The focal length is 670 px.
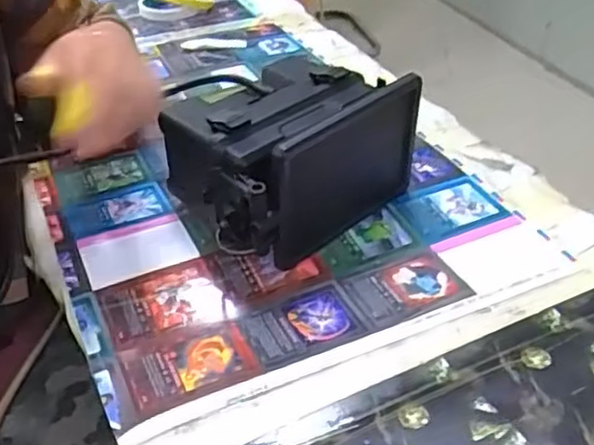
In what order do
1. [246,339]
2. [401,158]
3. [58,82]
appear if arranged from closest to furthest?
[58,82] < [246,339] < [401,158]

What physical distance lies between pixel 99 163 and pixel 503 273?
40.1 cm

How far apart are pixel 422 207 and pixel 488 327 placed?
144 mm

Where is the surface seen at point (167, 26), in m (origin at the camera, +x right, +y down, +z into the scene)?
(-0.185, -0.281, 0.952)

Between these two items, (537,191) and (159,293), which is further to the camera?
(537,191)

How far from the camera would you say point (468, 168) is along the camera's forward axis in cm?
67.0

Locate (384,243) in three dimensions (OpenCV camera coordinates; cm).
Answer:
(7.5, 1.8, 58.1)

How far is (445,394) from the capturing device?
0.454 m

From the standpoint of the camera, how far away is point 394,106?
0.552 meters

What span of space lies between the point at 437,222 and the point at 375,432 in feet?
0.756

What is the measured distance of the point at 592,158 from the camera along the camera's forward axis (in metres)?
2.333

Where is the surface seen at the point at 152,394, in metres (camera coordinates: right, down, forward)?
(-0.100, 0.119, 0.459)

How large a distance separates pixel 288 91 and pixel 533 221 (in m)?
0.243

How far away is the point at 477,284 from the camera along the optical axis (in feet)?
1.771

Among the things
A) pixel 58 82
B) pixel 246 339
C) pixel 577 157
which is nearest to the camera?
pixel 58 82

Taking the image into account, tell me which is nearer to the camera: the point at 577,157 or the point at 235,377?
the point at 235,377

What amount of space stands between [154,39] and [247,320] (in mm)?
537

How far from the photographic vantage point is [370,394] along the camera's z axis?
0.456m

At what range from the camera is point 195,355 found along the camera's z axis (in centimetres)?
48.3

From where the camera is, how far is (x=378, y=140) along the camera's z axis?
22.24 inches

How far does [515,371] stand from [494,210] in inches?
7.37

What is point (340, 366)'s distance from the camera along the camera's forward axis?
1.562ft
